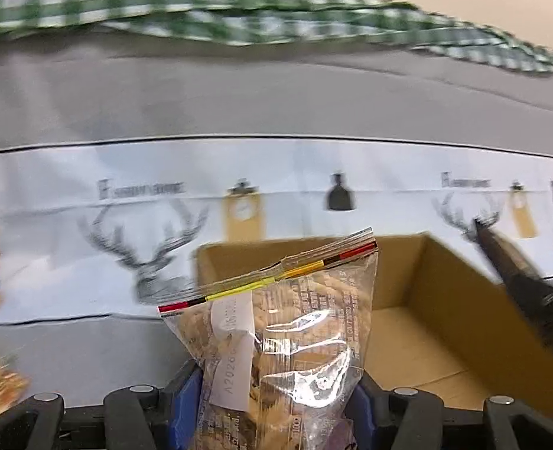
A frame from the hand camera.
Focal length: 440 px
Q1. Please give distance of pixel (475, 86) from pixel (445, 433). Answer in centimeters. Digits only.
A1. 91.2

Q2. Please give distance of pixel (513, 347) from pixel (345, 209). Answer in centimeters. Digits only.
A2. 40.0

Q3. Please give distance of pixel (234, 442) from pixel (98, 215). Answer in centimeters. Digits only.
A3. 53.8

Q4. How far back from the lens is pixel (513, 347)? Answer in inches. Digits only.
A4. 15.1

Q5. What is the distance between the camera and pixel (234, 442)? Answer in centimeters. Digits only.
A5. 12.2

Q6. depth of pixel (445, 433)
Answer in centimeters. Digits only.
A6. 8.5

